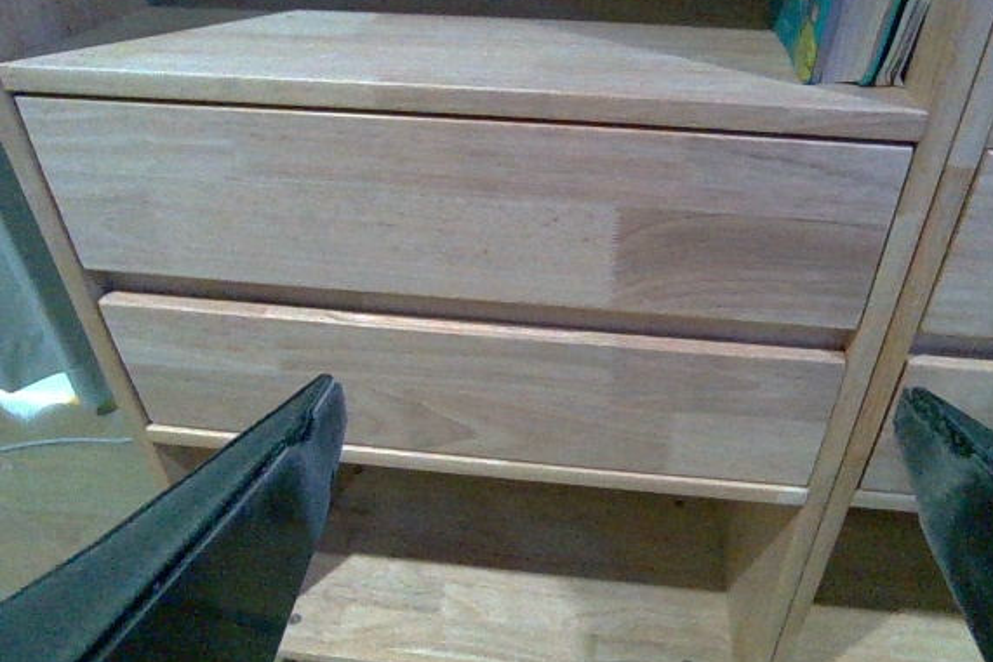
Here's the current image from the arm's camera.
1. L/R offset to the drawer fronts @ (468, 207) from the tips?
left: 6.3cm
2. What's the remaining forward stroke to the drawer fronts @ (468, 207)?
about 31.9cm
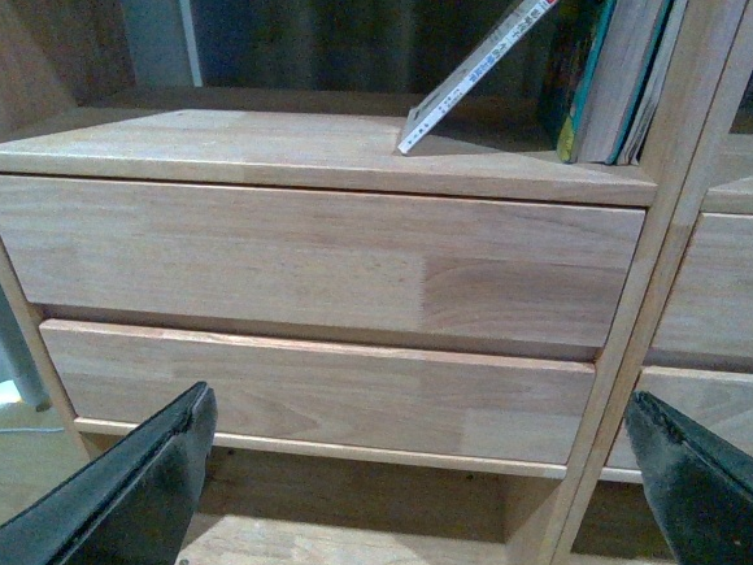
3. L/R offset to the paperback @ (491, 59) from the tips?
right: 7.8cm
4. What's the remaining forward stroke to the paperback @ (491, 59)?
about 33.3cm
